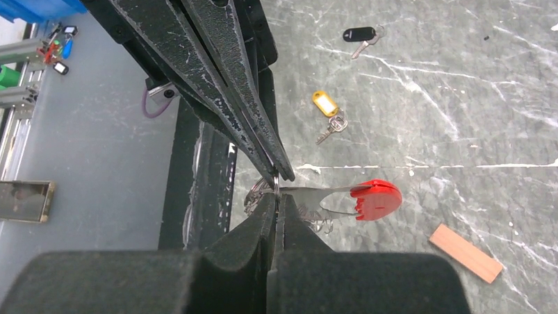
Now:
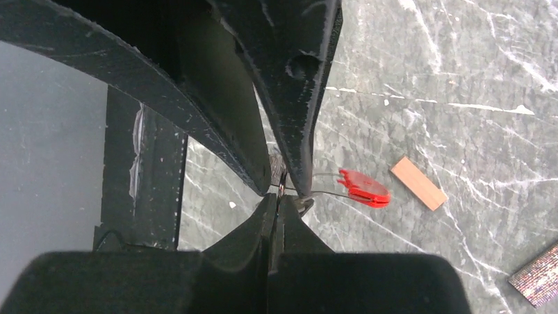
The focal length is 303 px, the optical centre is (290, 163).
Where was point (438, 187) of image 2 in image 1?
[491, 256]
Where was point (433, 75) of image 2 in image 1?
[453, 142]
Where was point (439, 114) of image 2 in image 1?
[469, 177]
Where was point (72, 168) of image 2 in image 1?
hidden
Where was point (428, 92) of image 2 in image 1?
[452, 158]
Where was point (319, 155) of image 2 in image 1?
[353, 232]
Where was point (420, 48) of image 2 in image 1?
[433, 121]
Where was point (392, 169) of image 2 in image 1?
[431, 239]
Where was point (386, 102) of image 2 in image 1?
[411, 173]
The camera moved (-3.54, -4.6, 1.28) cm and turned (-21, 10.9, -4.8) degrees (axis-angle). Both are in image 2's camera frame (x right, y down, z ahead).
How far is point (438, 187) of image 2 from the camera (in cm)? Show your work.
Match in image 1: (491, 256)
Lens distortion: small
Corrected for the turn = (491, 256) rotated by (21, -10.9, 4.8) degrees = (407, 151)
Parallax in y = 151 − 187 = -36 px
Pixels from centre = 151 − 163 = -12 px
Depth = (focal length × move down − pixels from centre × move ahead) / parallax = (303 × (-4.6) − (-12) × 1.28) / (-36) = (-1393.8 − (-15.36)) / (-36) = -1378.44 / (-36) = 38.3 cm
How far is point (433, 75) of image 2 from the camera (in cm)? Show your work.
Match in image 1: (453, 142)
Lens distortion: small
Corrected for the turn = (453, 142) rotated by (21, -10.9, 4.8) degrees = (401, 41)
Parallax in y = 41 − 75 = -34 px
Pixels from centre = 41 − 163 = -122 px
Depth = (focal length × move down − pixels from centre × move ahead) / parallax = (303 × (-4.6) − (-122) × 1.28) / (-34) = (-1393.8 − (-156.16)) / (-34) = -1237.64 / (-34) = 36.4 cm
